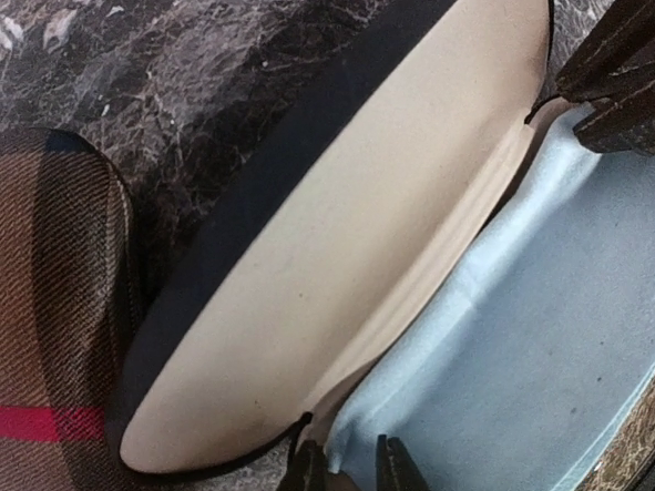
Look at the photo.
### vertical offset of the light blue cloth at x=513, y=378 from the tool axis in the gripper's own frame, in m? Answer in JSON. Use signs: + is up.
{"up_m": 0.025}

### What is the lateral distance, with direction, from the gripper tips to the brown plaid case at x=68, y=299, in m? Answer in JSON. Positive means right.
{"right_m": -0.063}

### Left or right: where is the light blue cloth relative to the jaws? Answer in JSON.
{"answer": "right"}

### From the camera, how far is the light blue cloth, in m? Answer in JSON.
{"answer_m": 0.084}

